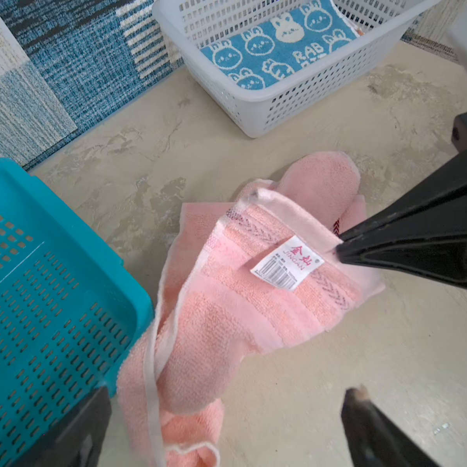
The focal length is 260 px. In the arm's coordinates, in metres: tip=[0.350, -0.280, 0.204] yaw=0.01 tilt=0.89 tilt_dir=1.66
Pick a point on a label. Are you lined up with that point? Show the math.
Label: at (287, 263)
Where the gripper would land if lowered straight down: (236, 365)
Gap right in the image ≈ 0.037 m
Gap up in the image ≈ 0.058 m
Image right, in the arm's axes = (cos(yaw), sin(yaw)) = (cos(0.01), sin(0.01)) = (1.000, 0.010)
Image up, in the arm's axes = (-sin(yaw), cos(yaw)) = (-0.010, 1.000)
Move = gap right * image right + gap up * image up = 0.037 * (1.000, 0.010) + 0.058 * (-0.010, 1.000) = (0.036, 0.058) m
Target = tip + move = (0.350, -0.280) + (0.036, 0.058) = (0.386, -0.222) m
Distance to move = sqrt(0.036^2 + 0.058^2) = 0.068 m
Lined up (within 0.02 m)? 0.068 >= 0.02, so no
